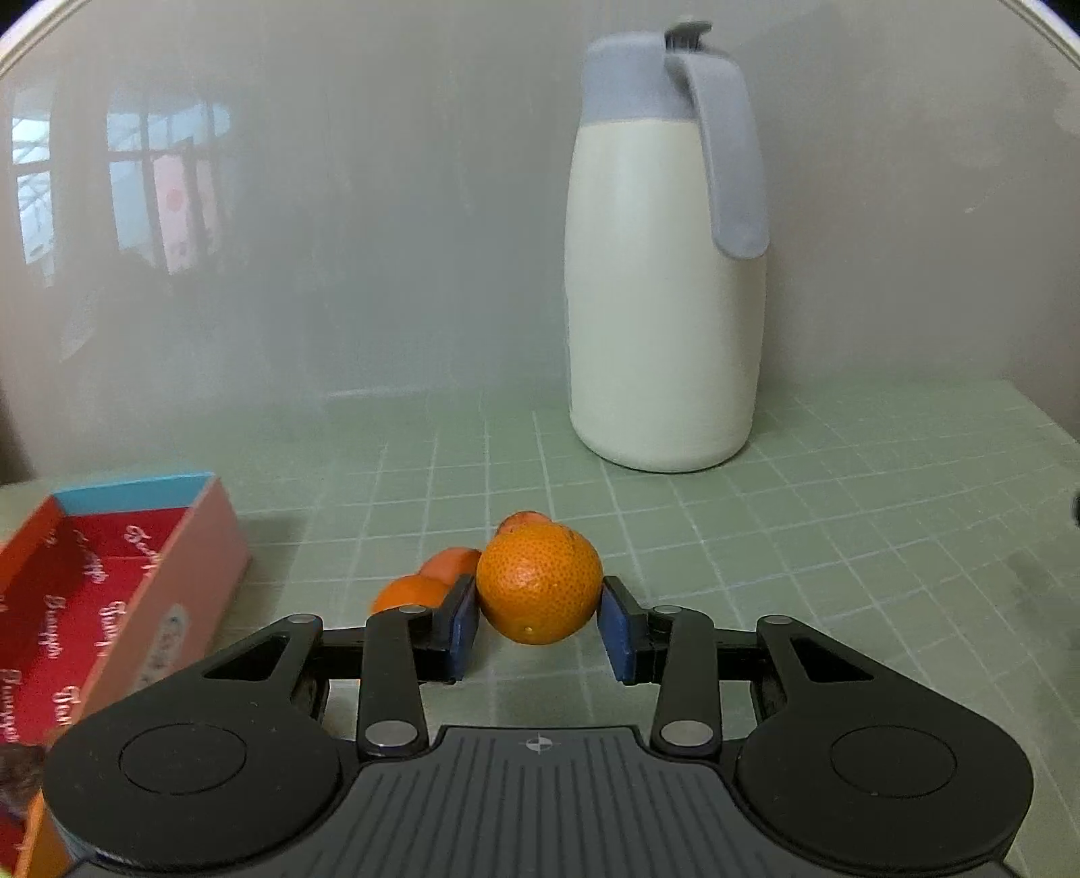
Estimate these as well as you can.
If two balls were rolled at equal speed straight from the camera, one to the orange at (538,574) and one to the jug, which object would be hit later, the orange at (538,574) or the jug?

the jug

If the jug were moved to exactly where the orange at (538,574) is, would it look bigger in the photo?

yes

